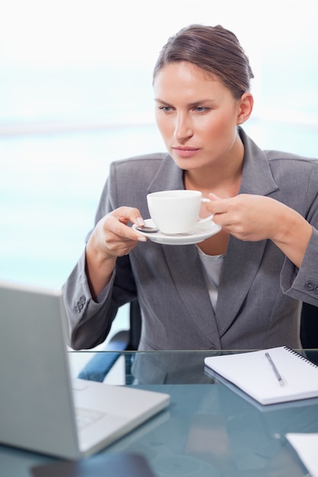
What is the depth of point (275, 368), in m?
2.344
